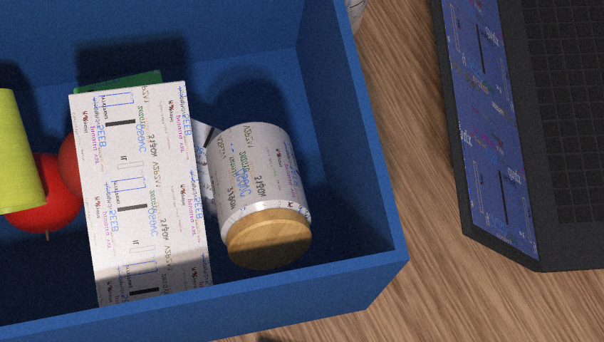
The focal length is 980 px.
Could you estimate how far the spot at <35, 191> is from the camera? [mm] Roughly is fine. Answer in JSON. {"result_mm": 846}
From the camera's point of view, which is nearer: the jar at <258, 196> or the spot at <84, 303>? Answer in JSON. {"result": "jar at <258, 196>"}
Camera-to-spot at <369, 69> range? [mm] Roughly is fine. Answer in JSON. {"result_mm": 1055}
From the viewpoint of this shot, is the box at <140, 192> under 440mm away? Answer in JSON. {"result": false}
Could you figure out which of the spot at <582, 194> and the spot at <278, 310> is farther away? Answer in JSON. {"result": "spot at <582, 194>"}
I want to know how far the spot at <378, 196> is from the camera. [mm] Roughly is fine. Answer in JSON. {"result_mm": 790}
Estimate the real-world distance between the jar at <258, 196> and the spot at <35, 191>. [mm] Roughly is fine. Answer in JSON. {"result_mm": 197}
how far is it the box at <140, 192> to the spot at <291, 207>
[mm] Roughly is fine. Answer in JSON. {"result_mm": 125}
